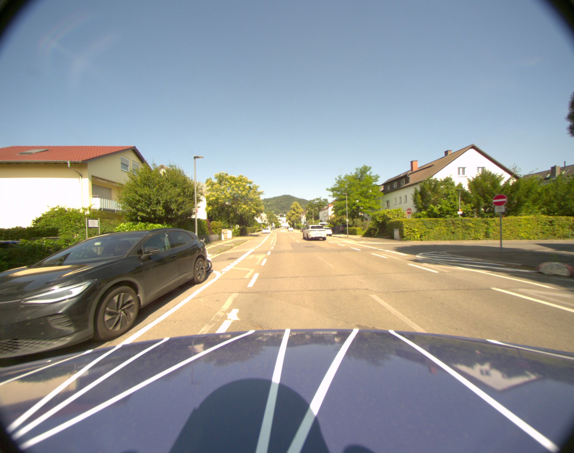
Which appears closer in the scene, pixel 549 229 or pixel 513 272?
pixel 513 272

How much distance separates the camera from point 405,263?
28.9 ft

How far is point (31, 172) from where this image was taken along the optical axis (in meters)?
15.1

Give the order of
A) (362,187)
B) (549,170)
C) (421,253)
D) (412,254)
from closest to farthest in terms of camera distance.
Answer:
(412,254), (421,253), (362,187), (549,170)

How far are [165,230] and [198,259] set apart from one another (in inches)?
362

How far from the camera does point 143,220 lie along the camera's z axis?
43.7 ft

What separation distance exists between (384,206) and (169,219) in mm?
30881

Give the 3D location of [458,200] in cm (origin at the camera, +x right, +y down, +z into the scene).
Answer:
(1601, -269, 1895)

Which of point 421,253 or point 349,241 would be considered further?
point 349,241

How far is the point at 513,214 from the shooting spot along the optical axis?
18.2 meters

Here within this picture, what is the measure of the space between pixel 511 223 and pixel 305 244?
710 inches

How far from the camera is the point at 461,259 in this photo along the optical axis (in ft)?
31.5

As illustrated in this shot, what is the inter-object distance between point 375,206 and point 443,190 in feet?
36.6

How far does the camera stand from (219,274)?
24.5 ft

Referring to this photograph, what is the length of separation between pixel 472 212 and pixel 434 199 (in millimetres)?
3116

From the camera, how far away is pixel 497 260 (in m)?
9.04

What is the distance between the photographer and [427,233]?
701 inches

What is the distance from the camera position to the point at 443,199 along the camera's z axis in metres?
19.8

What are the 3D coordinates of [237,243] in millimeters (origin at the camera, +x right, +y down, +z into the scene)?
(-5385, 1527, 21250)

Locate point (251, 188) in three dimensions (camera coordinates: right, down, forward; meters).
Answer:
(-6.20, -6.69, 33.67)

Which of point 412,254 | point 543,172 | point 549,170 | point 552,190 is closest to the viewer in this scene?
point 412,254

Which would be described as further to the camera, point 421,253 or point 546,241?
point 546,241

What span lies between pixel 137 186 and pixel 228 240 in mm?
13227
